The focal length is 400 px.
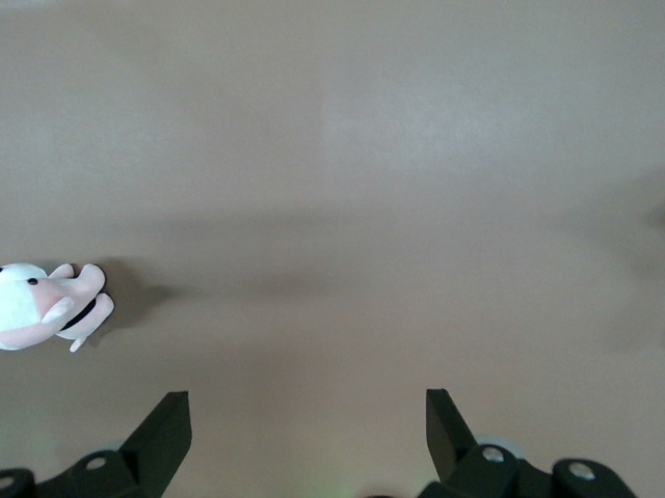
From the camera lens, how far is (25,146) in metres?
0.63

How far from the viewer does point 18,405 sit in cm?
73.1

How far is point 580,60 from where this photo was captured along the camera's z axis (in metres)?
0.54

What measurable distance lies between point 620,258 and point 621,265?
0.01 metres

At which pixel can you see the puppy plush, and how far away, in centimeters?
(47, 306), 53.9 centimeters

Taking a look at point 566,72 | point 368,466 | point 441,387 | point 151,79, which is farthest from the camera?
point 368,466

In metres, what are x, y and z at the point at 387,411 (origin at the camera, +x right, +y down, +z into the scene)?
(0.088, 0.271, 0.675)

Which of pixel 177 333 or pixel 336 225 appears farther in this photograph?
pixel 177 333

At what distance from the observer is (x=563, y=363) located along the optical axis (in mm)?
633

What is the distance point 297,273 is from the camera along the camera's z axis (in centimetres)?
63.7

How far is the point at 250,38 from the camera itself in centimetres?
56.9

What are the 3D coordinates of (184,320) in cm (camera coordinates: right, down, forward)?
(-25.1, 11.6, 67.0)

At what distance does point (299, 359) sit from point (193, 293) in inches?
8.11

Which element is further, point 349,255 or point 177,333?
point 177,333

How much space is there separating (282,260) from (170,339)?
0.24 meters

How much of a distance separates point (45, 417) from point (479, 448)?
88.4 centimetres

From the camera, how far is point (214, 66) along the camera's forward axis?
1.906 feet

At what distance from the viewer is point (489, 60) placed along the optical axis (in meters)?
0.55
